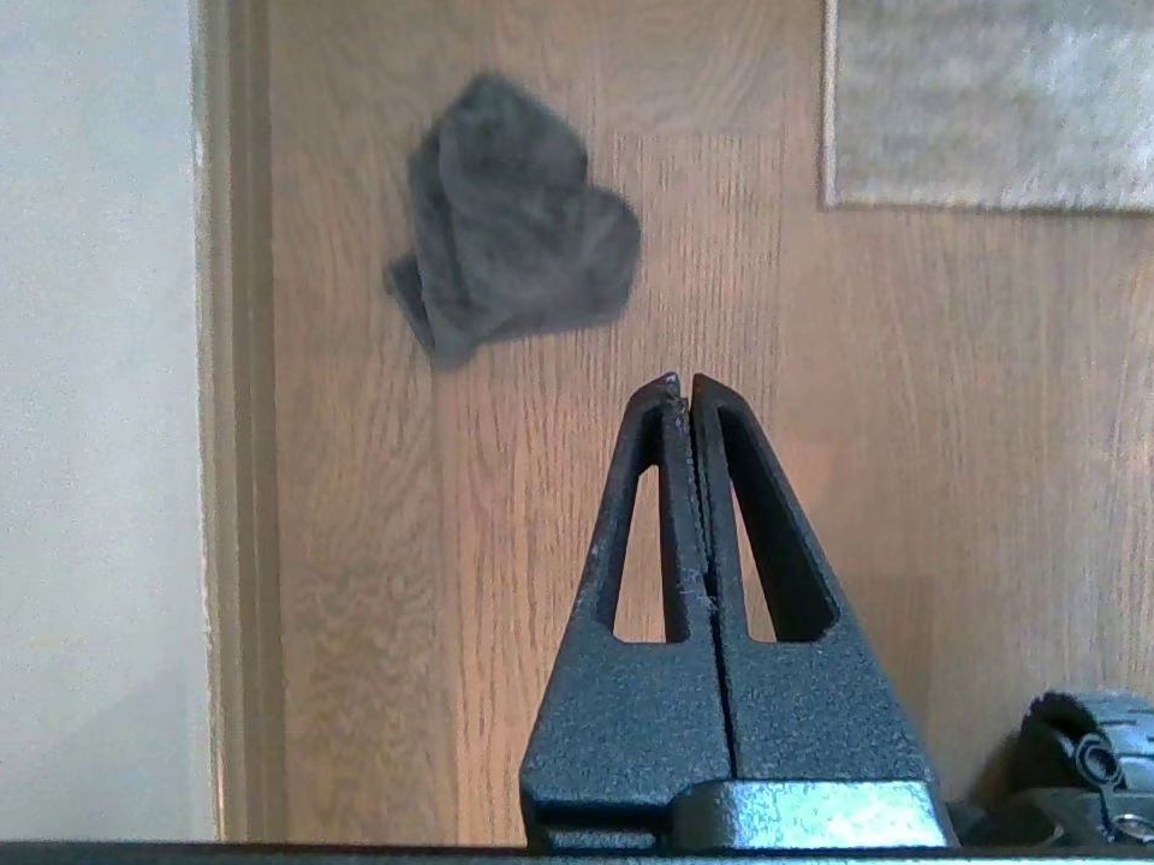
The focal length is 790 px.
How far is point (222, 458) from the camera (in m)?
0.510
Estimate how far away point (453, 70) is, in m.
0.551
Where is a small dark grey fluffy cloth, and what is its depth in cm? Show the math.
Position in the image: (518, 268)
Opposite edges: (424, 137), (564, 329)
Size in the image = √((564 − 424)² + (329 − 137)²) = 238 px
Physical size ≈ 16.8 cm
Depth = focal length × physical size / size in the image = 790 × 16.8 / 238 = 55.8 cm
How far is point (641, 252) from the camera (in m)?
0.568
